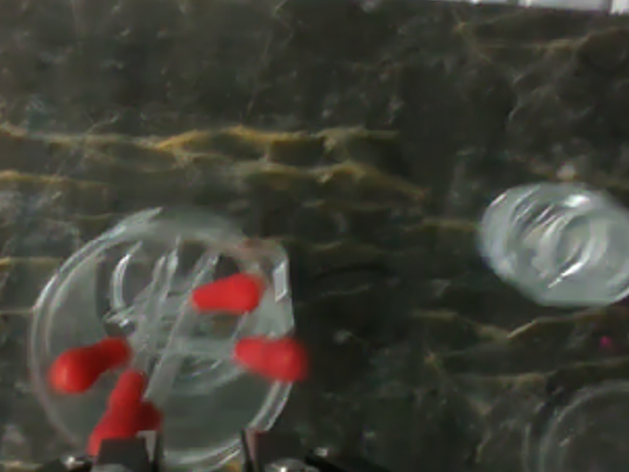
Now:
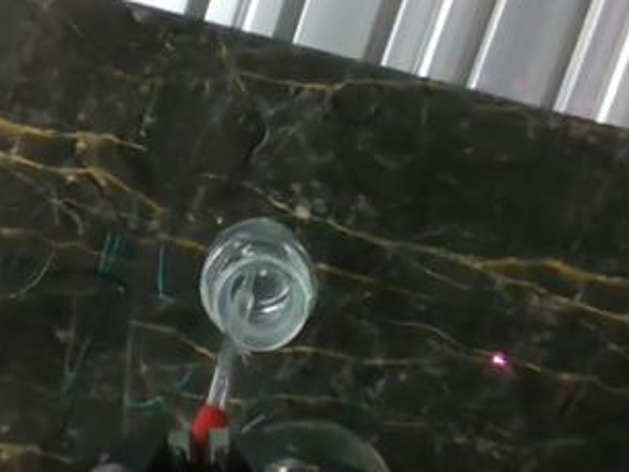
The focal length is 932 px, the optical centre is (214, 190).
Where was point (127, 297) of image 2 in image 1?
[402, 287]
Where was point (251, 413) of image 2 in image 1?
[551, 385]
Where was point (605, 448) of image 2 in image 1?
out of view
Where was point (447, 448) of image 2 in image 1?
out of view
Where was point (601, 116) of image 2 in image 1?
out of view
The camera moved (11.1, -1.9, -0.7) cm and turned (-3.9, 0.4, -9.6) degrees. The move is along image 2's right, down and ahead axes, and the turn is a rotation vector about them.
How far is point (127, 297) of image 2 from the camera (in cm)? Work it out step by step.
Match in image 1: (402, 287)
Lens distortion: small
Corrected for the turn = (402, 287) rotated by (3.9, -0.4, 9.6) degrees = (381, 253)
Shift in x = 381 - 127 = 254 px
Pixels from centre = 381 - 214 = 167 px
Depth = (focal length * move right - pixels from centre * move ahead) / shift = (932 * 11.1 - 167 * (-0.7)) / 254 = (10345.2 - (-116.9)) / 254 = 10462.1 / 254 = 41.2 cm
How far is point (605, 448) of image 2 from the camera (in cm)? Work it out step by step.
Match in image 1: out of view, so can't triangulate
Depth ≈ 41.9 cm
